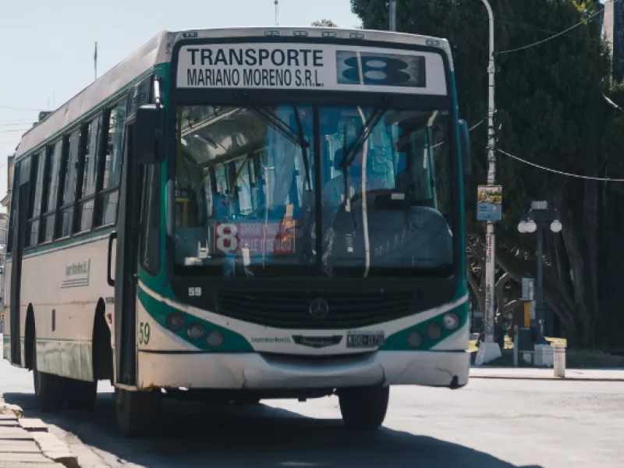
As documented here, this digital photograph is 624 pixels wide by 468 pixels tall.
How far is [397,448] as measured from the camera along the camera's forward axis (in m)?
12.4

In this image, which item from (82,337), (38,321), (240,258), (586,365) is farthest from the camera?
(586,365)

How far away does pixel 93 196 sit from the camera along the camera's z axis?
13758 mm

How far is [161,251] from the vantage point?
1145 centimetres

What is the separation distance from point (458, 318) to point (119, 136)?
3638 millimetres

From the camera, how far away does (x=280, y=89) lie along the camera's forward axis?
11750 mm

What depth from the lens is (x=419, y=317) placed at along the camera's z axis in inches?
460

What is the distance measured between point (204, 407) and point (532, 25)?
80.1ft

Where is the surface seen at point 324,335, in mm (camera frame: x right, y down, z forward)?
(103, 806, 11336)

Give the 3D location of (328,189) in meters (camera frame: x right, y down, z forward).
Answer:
(0.14, -0.36, 11.53)

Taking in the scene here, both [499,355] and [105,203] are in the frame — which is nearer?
[105,203]

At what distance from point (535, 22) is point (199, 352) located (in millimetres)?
30019

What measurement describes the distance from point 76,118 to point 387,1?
2684cm

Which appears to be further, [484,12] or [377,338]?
[484,12]

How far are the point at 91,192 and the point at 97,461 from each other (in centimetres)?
349

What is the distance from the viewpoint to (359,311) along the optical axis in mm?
11516

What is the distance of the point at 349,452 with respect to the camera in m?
11.9

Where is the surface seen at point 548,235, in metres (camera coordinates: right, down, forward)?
(6.96, 0.06, 41.75)

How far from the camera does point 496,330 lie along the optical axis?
42906 millimetres

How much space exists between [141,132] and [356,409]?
4141 millimetres

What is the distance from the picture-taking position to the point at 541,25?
129 ft

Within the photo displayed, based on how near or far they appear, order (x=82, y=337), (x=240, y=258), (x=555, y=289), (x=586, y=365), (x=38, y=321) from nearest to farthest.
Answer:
(x=240, y=258) < (x=82, y=337) < (x=38, y=321) < (x=586, y=365) < (x=555, y=289)
